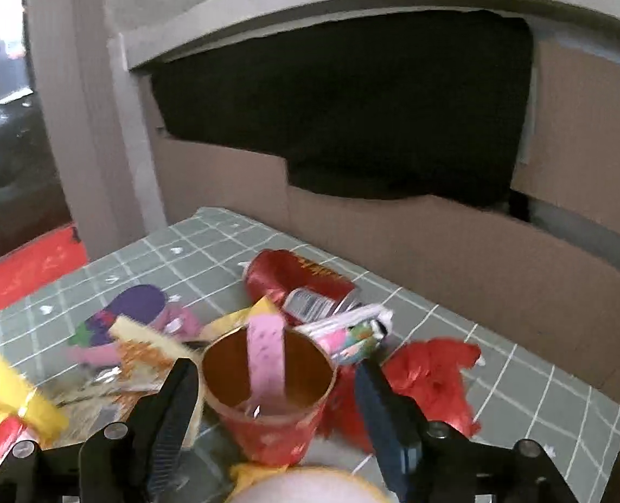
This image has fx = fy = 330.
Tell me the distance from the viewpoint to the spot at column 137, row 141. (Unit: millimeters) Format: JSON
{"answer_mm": 706}
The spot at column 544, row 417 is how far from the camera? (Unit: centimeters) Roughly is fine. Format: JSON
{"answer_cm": 20}
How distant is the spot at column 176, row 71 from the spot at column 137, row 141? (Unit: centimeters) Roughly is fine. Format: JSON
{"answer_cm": 28}
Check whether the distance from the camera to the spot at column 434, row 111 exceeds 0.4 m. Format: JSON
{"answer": false}
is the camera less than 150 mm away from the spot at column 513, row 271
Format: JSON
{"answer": false}
